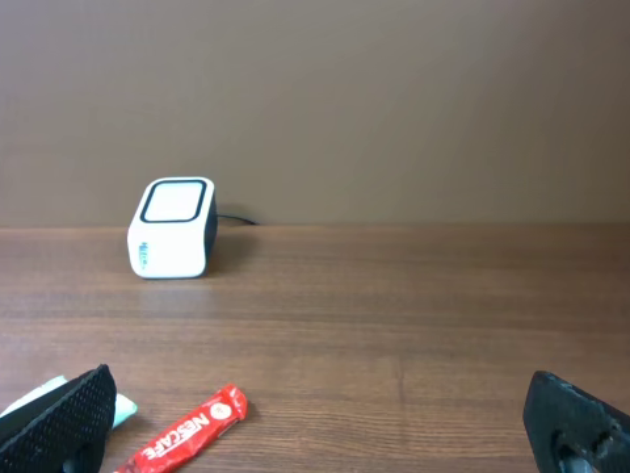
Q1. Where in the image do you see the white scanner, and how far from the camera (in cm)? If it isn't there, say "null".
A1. 173,226, 49 cm

